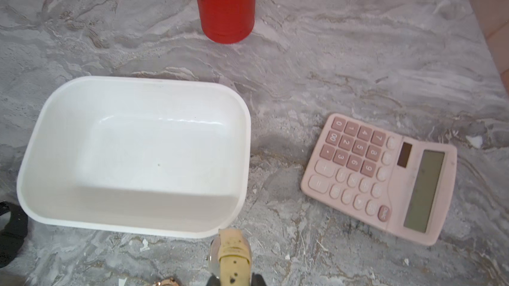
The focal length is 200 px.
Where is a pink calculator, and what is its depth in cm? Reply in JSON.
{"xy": [384, 176], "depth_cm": 24.8}
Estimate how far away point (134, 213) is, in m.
0.267
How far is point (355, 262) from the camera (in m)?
0.246
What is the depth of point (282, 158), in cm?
28.3
